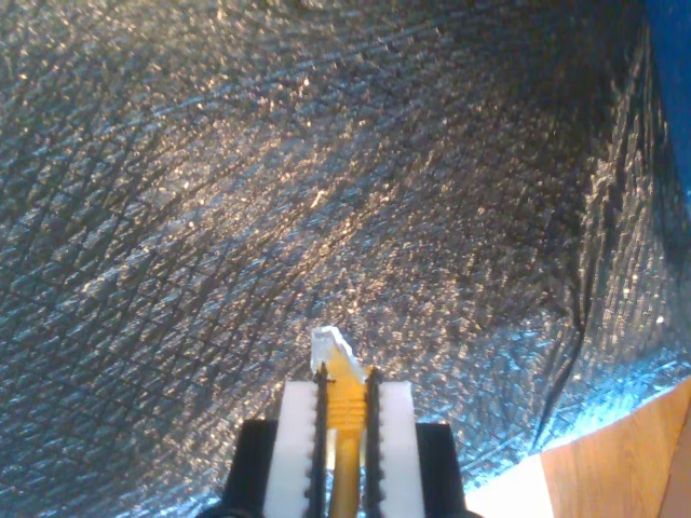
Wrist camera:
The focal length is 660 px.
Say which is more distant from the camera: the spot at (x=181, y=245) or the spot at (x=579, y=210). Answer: the spot at (x=579, y=210)
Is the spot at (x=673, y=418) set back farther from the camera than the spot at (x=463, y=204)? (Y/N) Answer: Y
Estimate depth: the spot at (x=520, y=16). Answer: 335 millimeters
